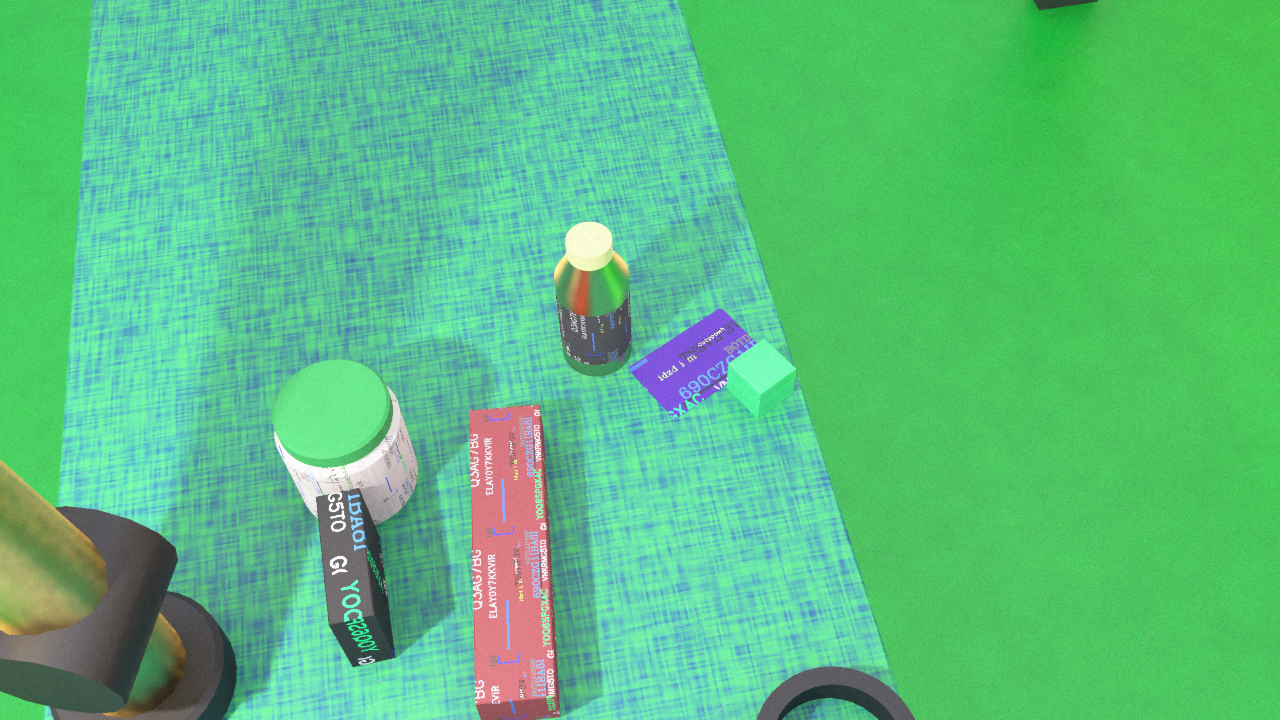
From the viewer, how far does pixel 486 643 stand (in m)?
0.751

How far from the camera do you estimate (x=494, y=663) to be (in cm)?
74.4

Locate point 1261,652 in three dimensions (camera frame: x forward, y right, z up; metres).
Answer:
(1.477, 0.721, -0.340)

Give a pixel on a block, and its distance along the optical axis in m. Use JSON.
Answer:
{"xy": [761, 378], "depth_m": 0.857}

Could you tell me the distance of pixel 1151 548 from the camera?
155.2 centimetres

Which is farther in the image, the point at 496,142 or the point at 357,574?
the point at 496,142

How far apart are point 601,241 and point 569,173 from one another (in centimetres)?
21.1

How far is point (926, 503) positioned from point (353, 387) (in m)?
0.982

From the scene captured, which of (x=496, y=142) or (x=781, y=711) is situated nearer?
(x=781, y=711)

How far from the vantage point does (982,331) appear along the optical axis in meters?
1.735

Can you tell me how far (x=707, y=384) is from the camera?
0.893 metres

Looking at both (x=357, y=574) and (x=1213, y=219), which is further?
(x=1213, y=219)

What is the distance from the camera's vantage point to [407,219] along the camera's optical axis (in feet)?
3.224

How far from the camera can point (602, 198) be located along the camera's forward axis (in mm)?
991

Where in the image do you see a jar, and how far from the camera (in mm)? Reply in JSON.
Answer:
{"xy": [345, 436], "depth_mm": 764}

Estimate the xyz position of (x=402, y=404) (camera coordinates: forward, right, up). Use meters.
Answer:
(0.889, -0.166, -0.031)

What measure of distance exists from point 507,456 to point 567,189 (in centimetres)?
26.5

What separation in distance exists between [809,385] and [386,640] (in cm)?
101.2

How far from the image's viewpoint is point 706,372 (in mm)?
899
